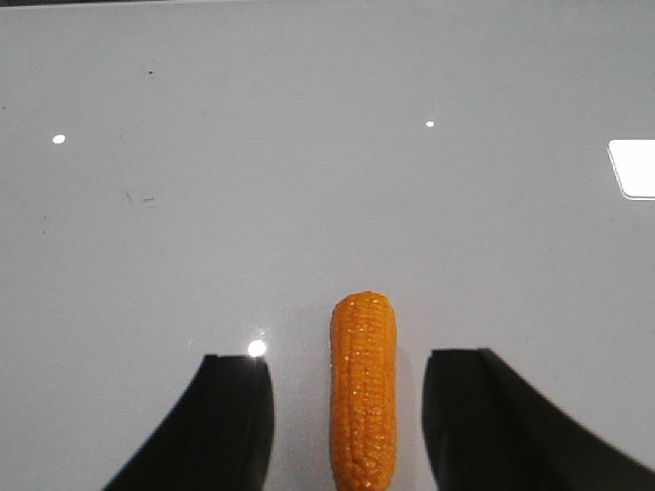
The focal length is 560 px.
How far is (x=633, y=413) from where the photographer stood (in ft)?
1.144

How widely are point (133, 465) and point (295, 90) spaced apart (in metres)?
0.569

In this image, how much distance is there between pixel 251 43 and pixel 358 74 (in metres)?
0.152

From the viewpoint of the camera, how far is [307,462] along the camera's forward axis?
346mm

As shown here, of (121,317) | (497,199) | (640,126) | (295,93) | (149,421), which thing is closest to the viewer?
(149,421)

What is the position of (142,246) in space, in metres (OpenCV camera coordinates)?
(-0.156, 0.000, 0.477)

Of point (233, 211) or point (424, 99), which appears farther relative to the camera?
point (424, 99)

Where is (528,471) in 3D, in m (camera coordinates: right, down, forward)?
(0.029, 0.032, 0.081)

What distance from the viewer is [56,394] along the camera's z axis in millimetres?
389

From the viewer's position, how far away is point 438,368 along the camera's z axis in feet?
0.351

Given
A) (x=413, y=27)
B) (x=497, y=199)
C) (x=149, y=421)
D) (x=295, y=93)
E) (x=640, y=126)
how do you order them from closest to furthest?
(x=149, y=421) < (x=497, y=199) < (x=640, y=126) < (x=295, y=93) < (x=413, y=27)

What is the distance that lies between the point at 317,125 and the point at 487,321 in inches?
10.77

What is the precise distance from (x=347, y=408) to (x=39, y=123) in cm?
48.8

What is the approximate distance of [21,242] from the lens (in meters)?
0.492

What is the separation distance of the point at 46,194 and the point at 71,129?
0.331ft

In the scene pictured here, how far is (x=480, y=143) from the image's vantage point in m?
0.530

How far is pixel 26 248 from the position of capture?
0.486 meters

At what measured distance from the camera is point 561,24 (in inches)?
25.96

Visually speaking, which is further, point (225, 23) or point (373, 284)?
point (225, 23)

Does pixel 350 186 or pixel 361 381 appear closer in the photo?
pixel 361 381

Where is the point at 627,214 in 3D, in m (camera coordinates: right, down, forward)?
(0.244, -0.026, 0.456)

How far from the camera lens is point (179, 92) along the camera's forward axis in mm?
629

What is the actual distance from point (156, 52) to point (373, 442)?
0.567 meters
